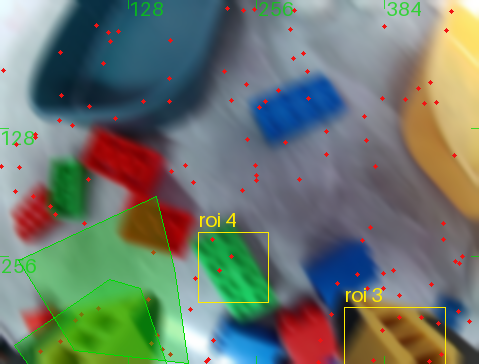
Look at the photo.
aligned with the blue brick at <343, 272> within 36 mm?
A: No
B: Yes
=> A
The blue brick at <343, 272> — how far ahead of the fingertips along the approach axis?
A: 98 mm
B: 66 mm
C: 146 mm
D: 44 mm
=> D
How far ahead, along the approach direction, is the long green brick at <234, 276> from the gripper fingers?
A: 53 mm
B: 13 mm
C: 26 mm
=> A
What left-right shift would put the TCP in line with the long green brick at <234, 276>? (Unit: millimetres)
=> left 10 mm
